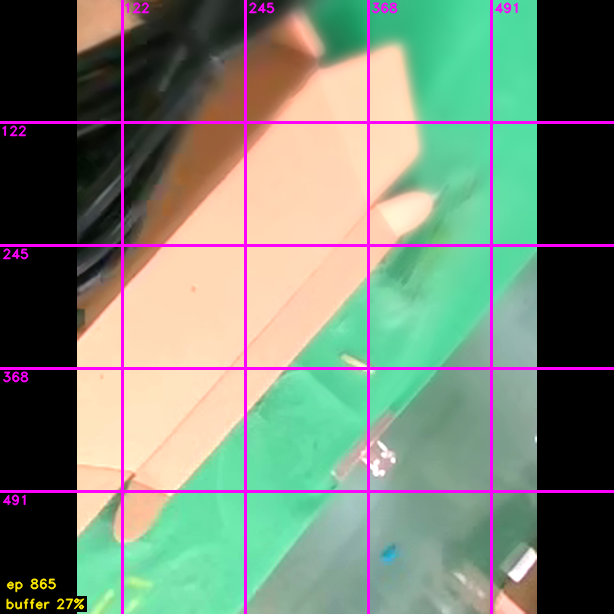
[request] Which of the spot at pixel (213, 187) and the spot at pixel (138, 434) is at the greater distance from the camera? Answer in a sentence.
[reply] It would be the spot at pixel (138, 434).
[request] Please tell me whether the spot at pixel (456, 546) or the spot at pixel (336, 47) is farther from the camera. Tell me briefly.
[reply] Farther: the spot at pixel (456, 546)
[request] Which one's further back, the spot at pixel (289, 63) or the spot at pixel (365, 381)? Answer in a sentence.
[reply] The spot at pixel (365, 381) lies farther out.
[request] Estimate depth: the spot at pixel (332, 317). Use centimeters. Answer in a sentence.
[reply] Its depth is about 55.5 cm.
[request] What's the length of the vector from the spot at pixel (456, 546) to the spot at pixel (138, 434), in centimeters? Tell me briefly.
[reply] Straight line: 331.9 cm.
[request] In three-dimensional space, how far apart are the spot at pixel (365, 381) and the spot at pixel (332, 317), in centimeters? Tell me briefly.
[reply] approx 9.9 cm
